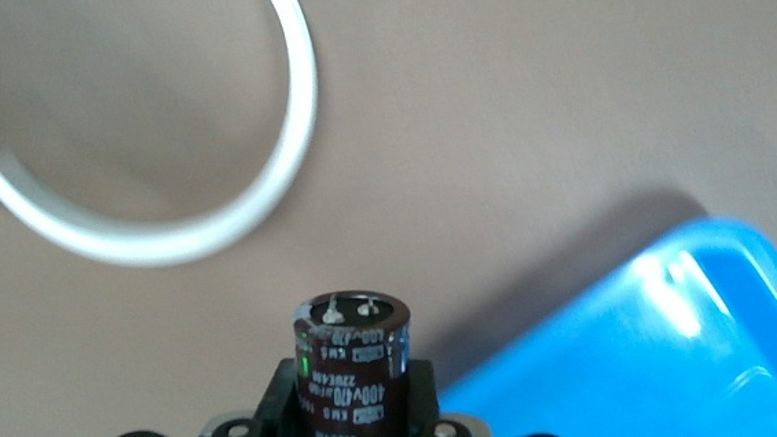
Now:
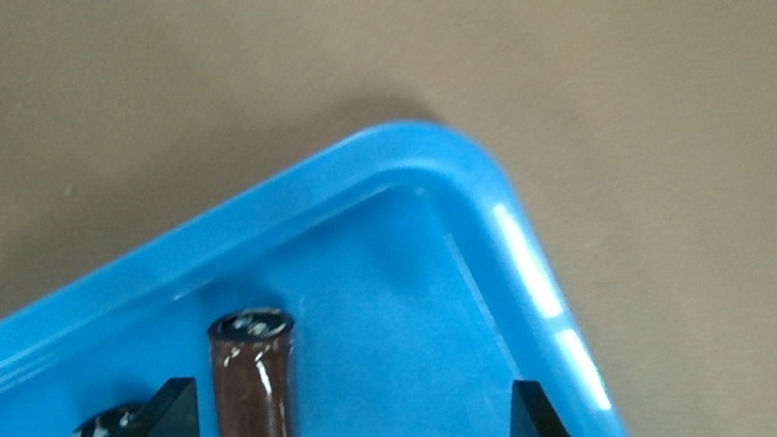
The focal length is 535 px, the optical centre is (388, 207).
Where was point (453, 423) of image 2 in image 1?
[718, 396]
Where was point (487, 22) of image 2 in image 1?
[718, 129]
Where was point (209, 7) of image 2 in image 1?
[533, 157]
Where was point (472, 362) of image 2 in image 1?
[728, 353]
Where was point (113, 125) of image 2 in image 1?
[476, 244]
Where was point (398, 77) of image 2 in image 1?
[661, 176]
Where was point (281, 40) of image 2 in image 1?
[582, 168]
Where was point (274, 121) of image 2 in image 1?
[581, 221]
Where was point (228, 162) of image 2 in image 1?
[553, 253]
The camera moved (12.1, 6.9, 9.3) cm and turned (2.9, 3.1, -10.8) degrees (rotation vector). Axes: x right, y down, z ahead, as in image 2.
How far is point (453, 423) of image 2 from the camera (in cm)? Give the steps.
In image 1: (718, 396)
Lens distortion: small
Without the rotation = (718, 396) rotated by (-2.9, -3.1, 10.8) degrees = (643, 477)
Parallax in x = 643 - 453 = 190 px
Pixels from centre = 643 - 388 = 255 px
Depth = (focal length * move right - pixels from centre * move ahead) / parallax = (535 * 12.1 - 255 * 9.3) / 190 = (6473.5 - 2371.5) / 190 = 4102 / 190 = 21.6 cm
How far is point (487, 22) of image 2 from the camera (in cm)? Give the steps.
In image 1: (718, 129)
Lens distortion: small
Without the rotation = (718, 129) rotated by (-2.9, -3.1, 10.8) degrees = (684, 217)
Parallax in x = 684 - 487 = 197 px
Pixels from centre = 684 - 388 = 296 px
Depth = (focal length * move right - pixels from centre * move ahead) / parallax = (535 * 12.1 - 296 * 9.3) / 197 = (6473.5 - 2752.8) / 197 = 3720.7 / 197 = 18.9 cm
